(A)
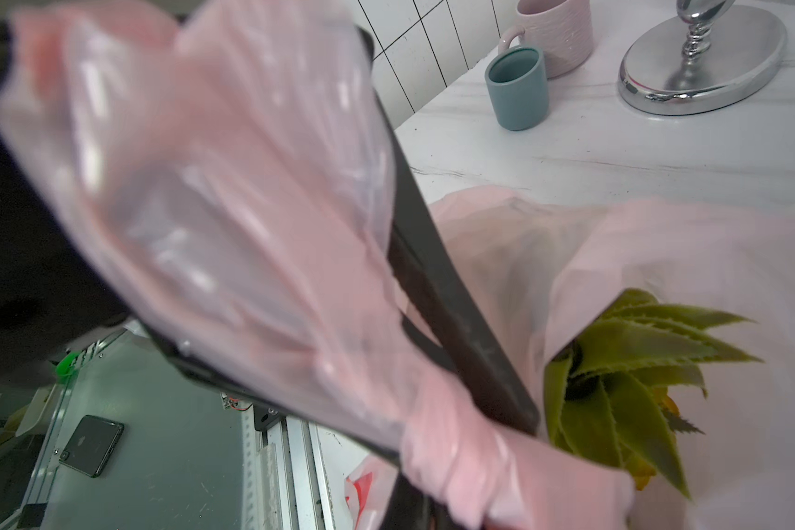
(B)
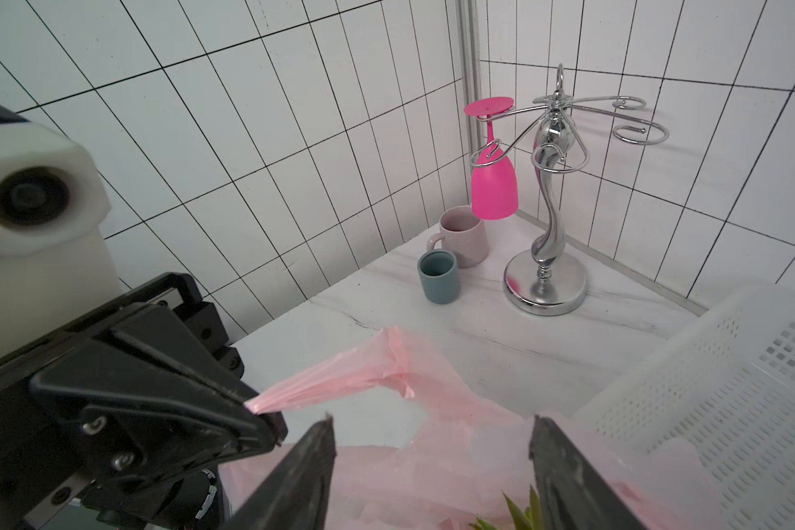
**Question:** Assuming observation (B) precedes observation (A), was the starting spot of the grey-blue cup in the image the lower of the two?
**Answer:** yes

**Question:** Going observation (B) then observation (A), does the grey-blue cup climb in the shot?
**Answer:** yes

